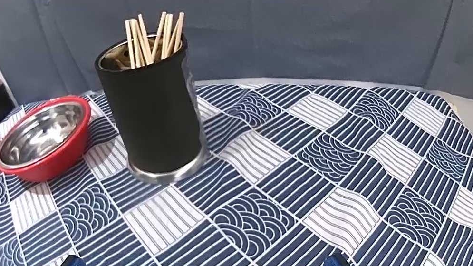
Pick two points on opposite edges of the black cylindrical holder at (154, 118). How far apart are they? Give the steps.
True size: about 9.8 cm
Opposite edges: (113, 118), (196, 102)
Size in pixels = sqrt((196 - 113)^2 + (118 - 102)^2) = 85 px
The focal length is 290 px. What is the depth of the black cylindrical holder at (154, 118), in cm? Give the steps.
Distance = focal length * true size / size in pixels = 290 * 9.8 / 85 = 33.4 cm
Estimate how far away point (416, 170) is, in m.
0.327
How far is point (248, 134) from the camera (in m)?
0.413
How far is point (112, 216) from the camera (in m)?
0.352
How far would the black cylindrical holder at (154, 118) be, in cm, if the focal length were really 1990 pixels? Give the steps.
Distance = focal length * true size / size in pixels = 1990 * 9.8 / 85 = 229.4 cm
